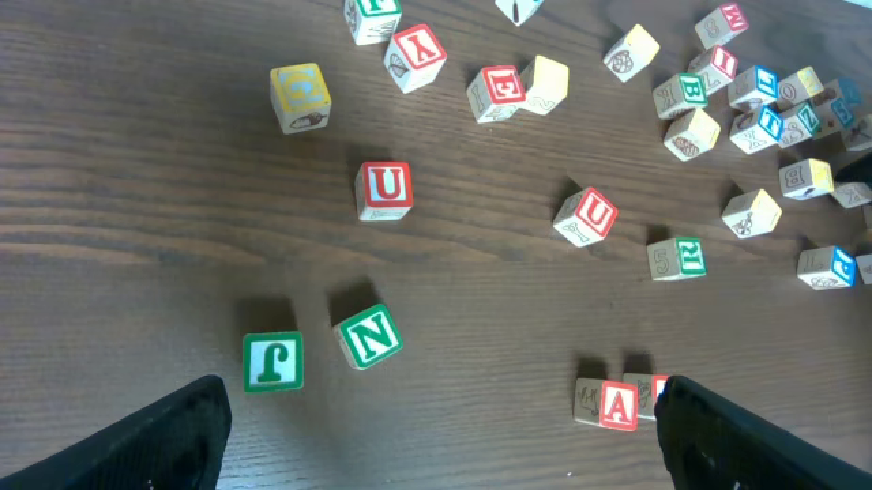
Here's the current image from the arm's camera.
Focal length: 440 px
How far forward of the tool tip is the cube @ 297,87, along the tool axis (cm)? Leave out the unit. 21.6
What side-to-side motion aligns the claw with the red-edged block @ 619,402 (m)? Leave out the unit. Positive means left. -0.123
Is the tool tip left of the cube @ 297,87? no
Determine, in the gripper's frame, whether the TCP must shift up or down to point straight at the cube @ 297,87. up
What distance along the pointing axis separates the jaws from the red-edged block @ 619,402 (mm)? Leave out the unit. 152
